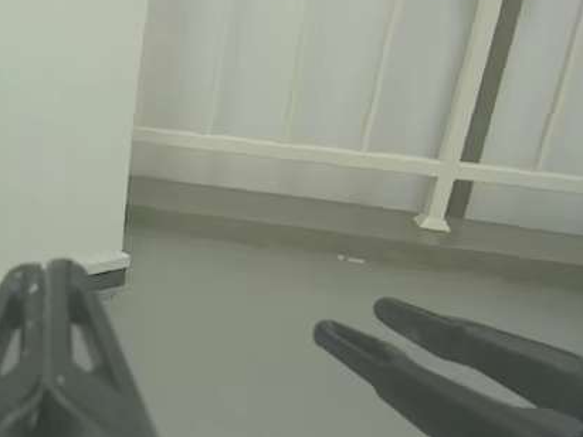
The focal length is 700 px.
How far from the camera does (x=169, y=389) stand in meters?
1.17

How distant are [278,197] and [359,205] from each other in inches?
8.77

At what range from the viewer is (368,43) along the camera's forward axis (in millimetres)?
1959

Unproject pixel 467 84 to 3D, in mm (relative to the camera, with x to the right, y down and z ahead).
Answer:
(418, -334, 1975)

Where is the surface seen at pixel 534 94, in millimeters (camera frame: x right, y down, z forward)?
(578, -308, 2012)

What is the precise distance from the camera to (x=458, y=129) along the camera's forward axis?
2013mm

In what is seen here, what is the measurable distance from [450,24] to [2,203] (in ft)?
4.06

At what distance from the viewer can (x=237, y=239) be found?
192.7 centimetres

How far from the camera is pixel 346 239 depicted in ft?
6.48

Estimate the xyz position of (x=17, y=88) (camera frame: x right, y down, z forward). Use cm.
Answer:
(-46.7, -23.2, 115.9)

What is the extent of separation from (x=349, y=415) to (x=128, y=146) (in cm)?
64.8

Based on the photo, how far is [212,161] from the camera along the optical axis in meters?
2.11

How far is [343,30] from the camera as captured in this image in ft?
6.39

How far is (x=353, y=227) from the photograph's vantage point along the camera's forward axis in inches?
79.28

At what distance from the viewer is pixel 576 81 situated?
6.586 feet
